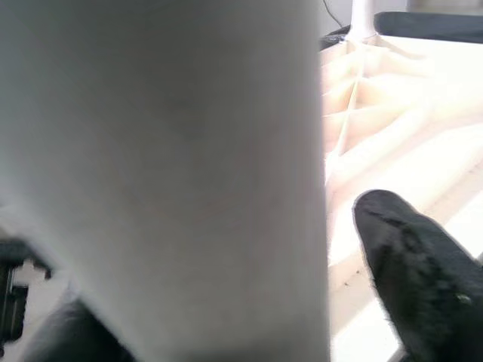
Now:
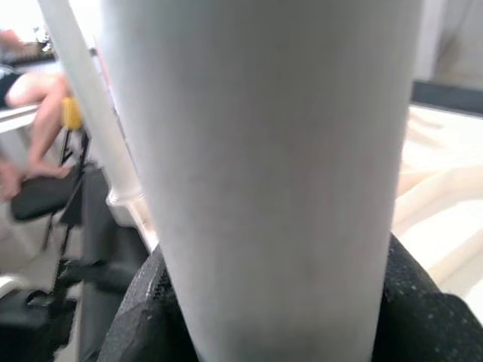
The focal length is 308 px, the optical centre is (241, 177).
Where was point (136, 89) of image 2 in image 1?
out of view
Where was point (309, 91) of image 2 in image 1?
out of view
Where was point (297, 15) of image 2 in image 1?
out of view
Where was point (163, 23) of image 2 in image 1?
out of view
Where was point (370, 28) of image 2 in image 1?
out of view
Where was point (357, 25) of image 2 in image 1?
out of view
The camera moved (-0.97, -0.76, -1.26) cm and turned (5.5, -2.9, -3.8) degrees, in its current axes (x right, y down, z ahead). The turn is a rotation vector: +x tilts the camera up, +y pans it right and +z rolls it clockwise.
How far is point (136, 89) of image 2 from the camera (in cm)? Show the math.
Same point in image 1: out of view, so can't triangulate
Depth by eye: about 4.4 cm
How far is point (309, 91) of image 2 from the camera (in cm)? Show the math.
Same point in image 1: out of view, so can't triangulate
Depth by eye: about 3.9 cm
